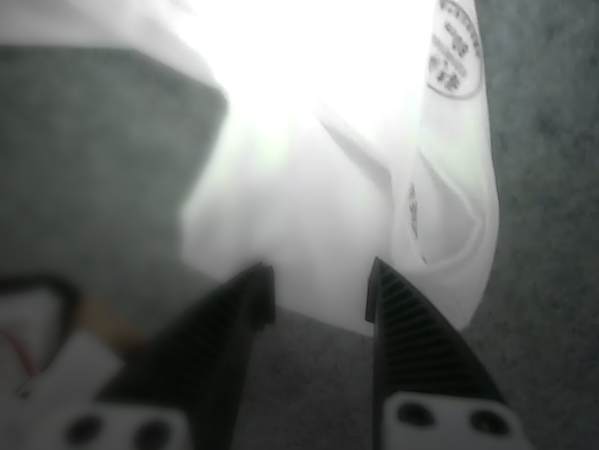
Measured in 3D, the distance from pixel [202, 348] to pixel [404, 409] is 0.045 m.
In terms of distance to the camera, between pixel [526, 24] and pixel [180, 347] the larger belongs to pixel [526, 24].
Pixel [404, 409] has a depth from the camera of 0.076 m.
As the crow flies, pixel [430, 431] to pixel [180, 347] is 0.054 m.
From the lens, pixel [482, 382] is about 0.086 m away.
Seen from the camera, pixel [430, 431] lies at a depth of 0.071 m.
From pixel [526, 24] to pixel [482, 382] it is 0.114 m.
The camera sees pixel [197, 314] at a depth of 0.106 m.
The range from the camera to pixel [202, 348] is 0.096 m.
